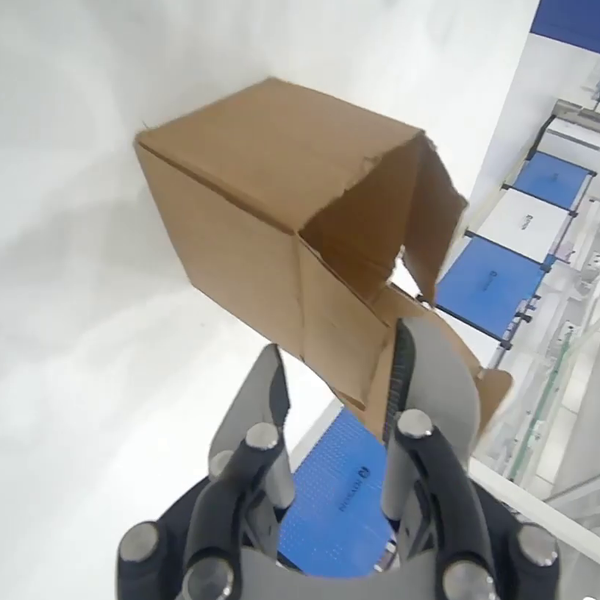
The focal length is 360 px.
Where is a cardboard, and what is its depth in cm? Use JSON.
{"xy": [288, 197], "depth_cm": 11.2}
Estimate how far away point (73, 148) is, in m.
0.106
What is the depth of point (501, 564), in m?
0.068
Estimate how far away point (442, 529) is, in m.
0.066
